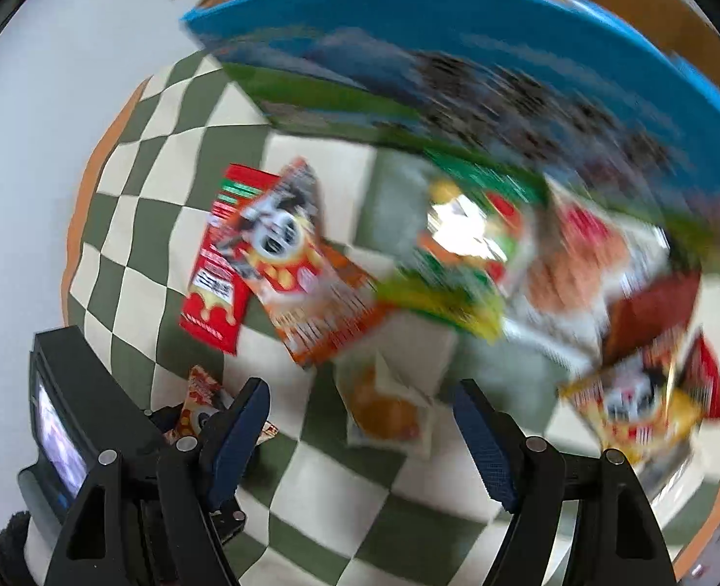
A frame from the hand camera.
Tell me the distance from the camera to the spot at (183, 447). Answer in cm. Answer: 6.2
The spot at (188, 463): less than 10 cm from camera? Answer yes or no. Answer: Yes
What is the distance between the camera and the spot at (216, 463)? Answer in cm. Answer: 5.9
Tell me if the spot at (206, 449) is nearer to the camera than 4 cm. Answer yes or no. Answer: No
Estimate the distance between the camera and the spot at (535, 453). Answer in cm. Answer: 5.9
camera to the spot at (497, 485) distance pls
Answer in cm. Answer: 6.0
